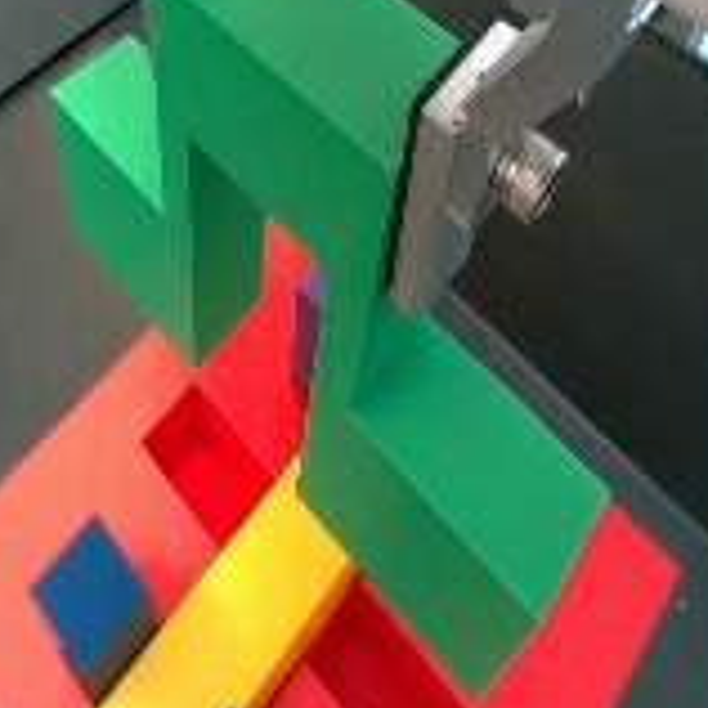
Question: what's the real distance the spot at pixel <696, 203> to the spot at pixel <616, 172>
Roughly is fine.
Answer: 4 cm

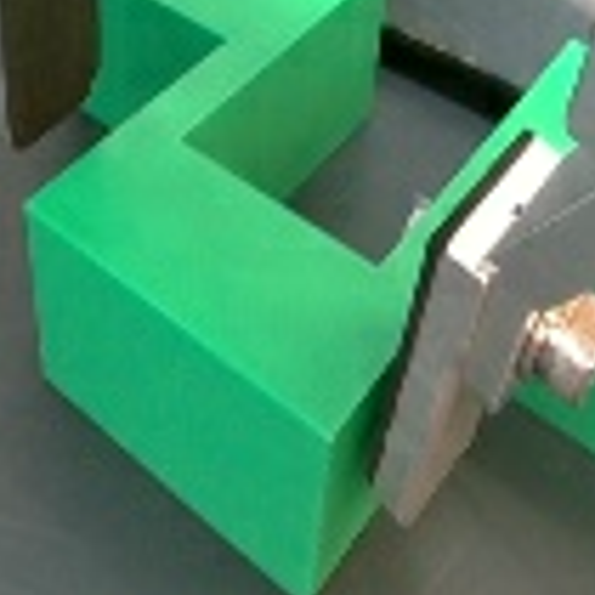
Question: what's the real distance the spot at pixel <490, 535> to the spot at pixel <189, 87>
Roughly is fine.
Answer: 8 cm

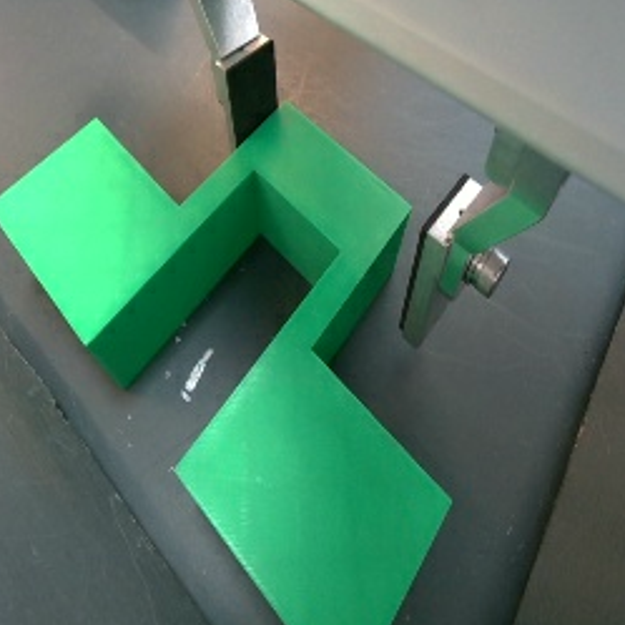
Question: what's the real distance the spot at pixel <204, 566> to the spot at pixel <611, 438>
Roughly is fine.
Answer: 14 cm

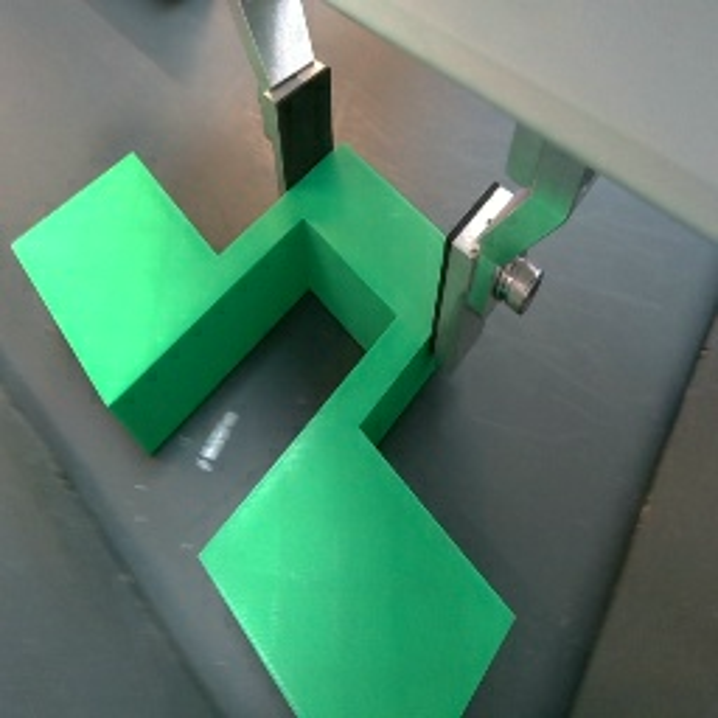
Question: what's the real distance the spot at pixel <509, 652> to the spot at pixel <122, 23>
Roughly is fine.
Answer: 28 cm

